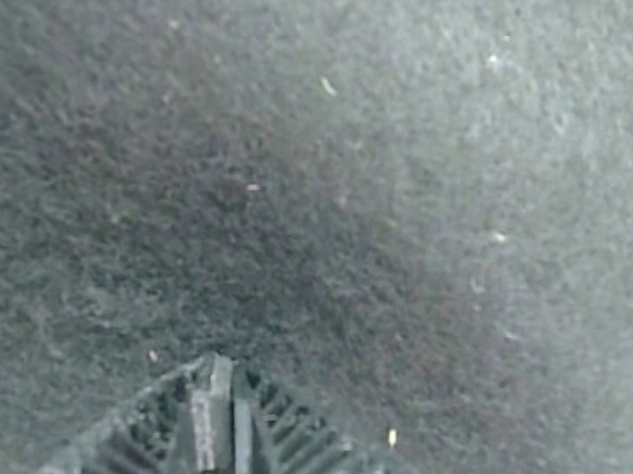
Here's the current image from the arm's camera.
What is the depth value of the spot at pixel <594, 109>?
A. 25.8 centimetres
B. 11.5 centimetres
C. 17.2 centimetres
B
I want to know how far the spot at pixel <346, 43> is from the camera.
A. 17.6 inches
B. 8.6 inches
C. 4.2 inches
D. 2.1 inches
C
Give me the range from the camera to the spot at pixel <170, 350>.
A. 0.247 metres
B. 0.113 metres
B
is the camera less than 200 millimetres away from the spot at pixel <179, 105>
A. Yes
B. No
A
